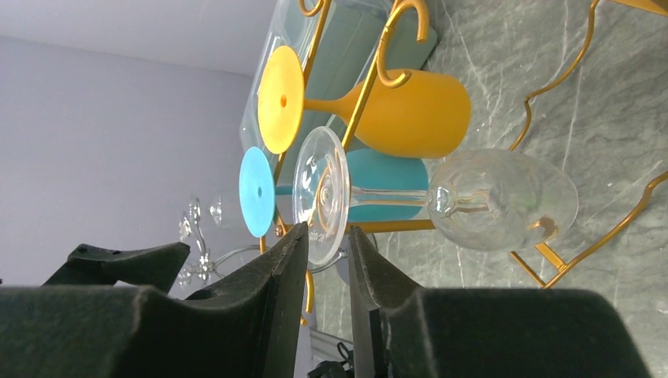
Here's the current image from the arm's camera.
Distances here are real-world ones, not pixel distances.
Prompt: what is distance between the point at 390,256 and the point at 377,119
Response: 431 mm

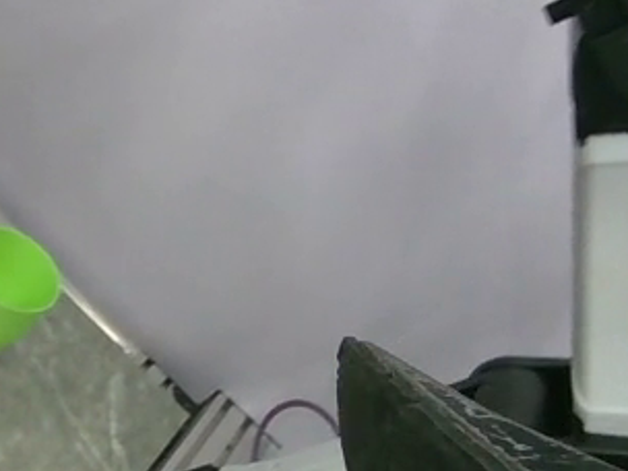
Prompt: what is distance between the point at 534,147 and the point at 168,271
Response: 383 mm

